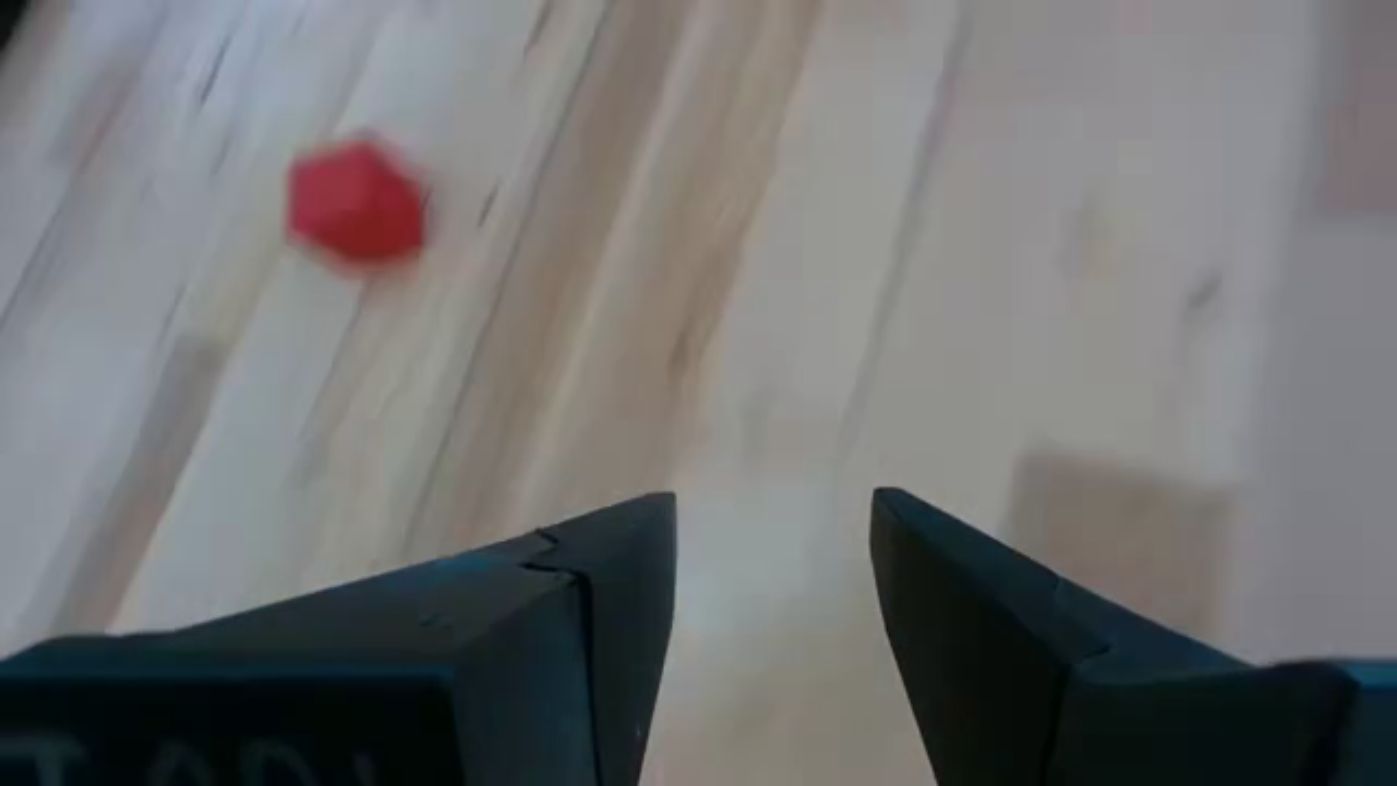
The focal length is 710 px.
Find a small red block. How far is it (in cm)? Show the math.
Pixel: (356, 197)
Opposite edges: (356, 140), (356, 267)
Apparent size = 267 - 140 = 127 px
Actual size ≈ 4.1 cm
Depth = focal length * actual size / apparent size = 710 * 4.1 / 127 = 22.9 cm
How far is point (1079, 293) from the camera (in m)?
0.185
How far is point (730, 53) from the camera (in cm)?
23.5
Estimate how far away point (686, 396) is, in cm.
20.6
